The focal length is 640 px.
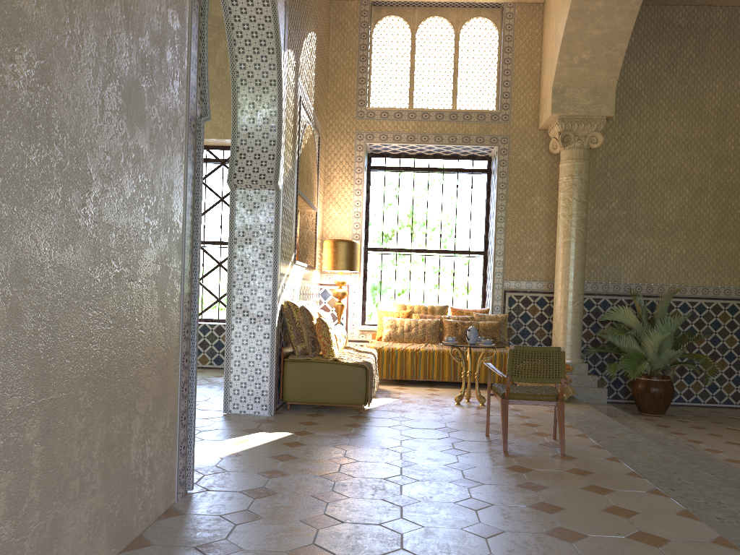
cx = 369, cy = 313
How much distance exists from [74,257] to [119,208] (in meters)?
0.62

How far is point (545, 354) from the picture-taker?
23.7 feet

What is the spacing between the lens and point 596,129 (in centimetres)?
1245

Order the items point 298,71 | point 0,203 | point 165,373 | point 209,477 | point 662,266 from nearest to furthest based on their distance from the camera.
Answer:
point 0,203, point 165,373, point 209,477, point 298,71, point 662,266

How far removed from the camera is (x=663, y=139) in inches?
526

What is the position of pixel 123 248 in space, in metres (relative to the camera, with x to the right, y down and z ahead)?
(-1.52, -0.40, 3.96)

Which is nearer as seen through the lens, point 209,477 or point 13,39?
point 13,39

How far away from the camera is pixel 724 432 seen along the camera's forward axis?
10772mm

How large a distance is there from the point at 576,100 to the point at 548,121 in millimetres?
706

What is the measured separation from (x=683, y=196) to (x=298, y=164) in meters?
8.32

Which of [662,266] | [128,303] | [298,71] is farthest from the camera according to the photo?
[662,266]

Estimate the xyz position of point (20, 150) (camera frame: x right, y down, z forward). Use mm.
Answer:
(-1559, -725, 2854)

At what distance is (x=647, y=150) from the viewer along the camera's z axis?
1338 centimetres

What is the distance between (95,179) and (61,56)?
66 centimetres

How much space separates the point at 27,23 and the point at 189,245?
2.42 metres

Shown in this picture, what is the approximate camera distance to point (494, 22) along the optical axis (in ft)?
45.0

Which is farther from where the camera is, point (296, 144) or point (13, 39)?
point (296, 144)

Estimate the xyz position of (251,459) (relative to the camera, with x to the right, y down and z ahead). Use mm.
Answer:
(-1199, 1480, 6455)

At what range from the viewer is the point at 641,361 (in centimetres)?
1147

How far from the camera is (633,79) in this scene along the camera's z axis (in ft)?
43.8

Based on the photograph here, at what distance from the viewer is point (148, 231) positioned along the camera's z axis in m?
4.33

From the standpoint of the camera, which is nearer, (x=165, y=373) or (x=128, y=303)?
(x=128, y=303)

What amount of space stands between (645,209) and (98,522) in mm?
12617
